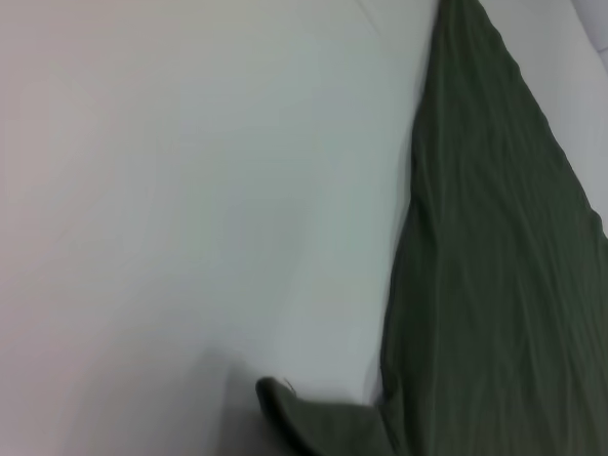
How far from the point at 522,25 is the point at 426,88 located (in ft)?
0.999

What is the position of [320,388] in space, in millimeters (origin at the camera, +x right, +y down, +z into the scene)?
(7, 66, 255)

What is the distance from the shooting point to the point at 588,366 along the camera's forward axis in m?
0.540

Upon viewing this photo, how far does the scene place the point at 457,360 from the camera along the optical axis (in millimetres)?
354

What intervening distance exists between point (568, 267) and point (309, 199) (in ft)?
1.226

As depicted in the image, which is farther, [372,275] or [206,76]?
[372,275]

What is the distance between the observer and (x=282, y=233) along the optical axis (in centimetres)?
26.1

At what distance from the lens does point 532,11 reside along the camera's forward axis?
709 mm

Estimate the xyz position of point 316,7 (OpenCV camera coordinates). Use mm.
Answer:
(6, -116, 333)

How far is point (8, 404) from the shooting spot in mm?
157

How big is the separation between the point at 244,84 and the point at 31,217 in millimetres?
120

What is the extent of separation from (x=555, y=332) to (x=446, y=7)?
0.263 meters

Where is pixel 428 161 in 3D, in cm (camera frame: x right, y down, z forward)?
(7.5, -4.0, 38.0)

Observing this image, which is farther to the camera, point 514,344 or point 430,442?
point 514,344

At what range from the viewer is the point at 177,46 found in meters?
0.241

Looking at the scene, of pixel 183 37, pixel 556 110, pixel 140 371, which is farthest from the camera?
pixel 556 110

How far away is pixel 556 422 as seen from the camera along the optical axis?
44.5 cm

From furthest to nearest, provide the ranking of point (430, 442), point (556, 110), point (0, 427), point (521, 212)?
point (556, 110)
point (521, 212)
point (430, 442)
point (0, 427)

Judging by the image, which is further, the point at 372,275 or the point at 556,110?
the point at 556,110

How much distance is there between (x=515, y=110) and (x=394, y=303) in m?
0.304

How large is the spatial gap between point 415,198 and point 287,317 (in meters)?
0.141

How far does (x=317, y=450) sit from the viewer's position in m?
0.241

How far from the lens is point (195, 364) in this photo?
20.7 cm
